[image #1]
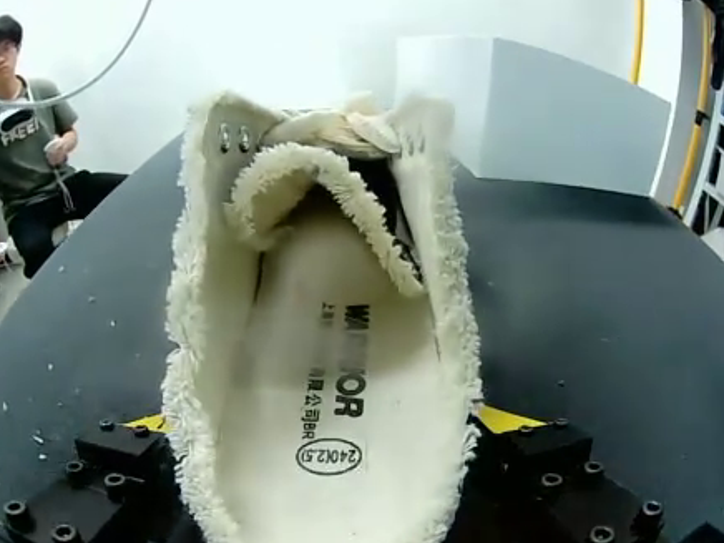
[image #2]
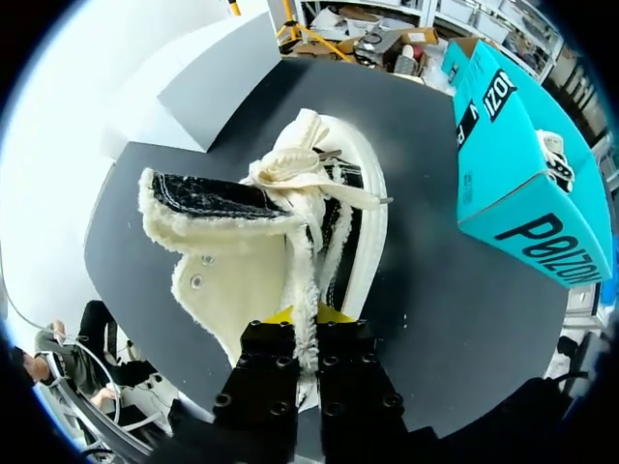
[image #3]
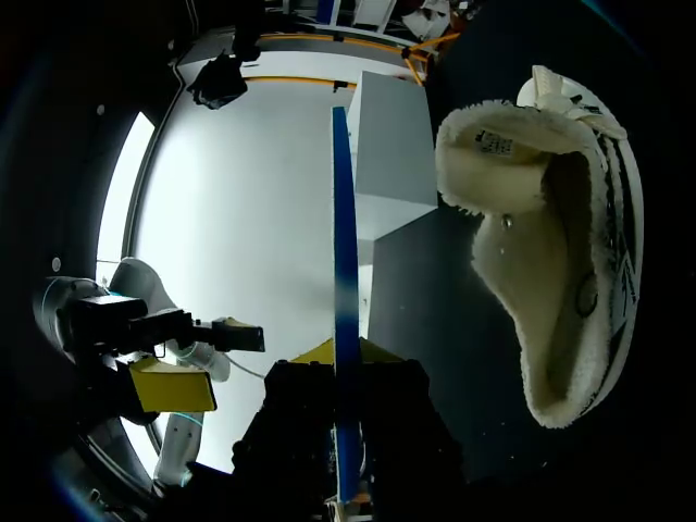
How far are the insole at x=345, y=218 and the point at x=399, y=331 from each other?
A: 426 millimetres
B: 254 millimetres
A
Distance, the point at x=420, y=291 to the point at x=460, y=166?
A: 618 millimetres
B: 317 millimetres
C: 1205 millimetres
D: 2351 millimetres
B
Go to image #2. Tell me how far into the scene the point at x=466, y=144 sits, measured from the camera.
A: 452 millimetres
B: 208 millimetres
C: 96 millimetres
B
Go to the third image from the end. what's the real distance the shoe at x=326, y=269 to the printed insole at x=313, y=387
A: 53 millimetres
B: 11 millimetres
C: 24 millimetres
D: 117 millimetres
A
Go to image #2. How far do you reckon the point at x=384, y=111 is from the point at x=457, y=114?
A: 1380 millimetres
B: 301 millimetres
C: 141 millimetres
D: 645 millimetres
C
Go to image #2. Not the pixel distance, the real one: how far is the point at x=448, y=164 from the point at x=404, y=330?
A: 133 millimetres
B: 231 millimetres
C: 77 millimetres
B
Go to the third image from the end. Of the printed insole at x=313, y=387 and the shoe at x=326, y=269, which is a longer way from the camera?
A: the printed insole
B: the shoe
B
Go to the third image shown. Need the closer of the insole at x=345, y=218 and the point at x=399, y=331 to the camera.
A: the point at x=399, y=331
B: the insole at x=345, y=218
B
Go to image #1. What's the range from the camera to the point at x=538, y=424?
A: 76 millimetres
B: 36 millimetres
A
